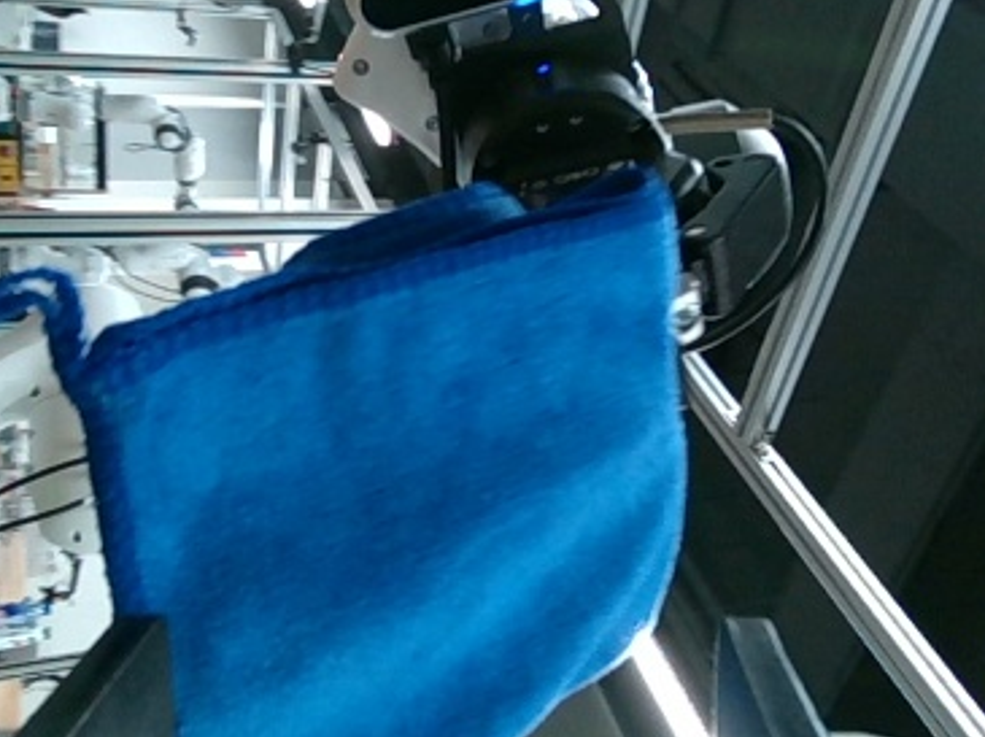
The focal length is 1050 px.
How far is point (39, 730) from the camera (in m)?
0.12
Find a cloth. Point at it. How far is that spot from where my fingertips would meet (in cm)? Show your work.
Where the fingertips would meet: at (444, 690), depth ≈ 16.4 cm
Cloth: at (389, 465), depth ≈ 21.1 cm
Forward = object depth - fingertip depth = 21.1 - 16.4 = 4.7 cm
Right of the fingertips ≈ -1.4 cm
Down from the fingertips ≈ -2.8 cm
Distance = sqrt(forward^2 + right^2 + down^2) = sqrt(4.7^2 + (-1.4)^2 + (-2.8)^2) = 5.6 cm
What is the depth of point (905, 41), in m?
1.04
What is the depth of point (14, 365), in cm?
89.1
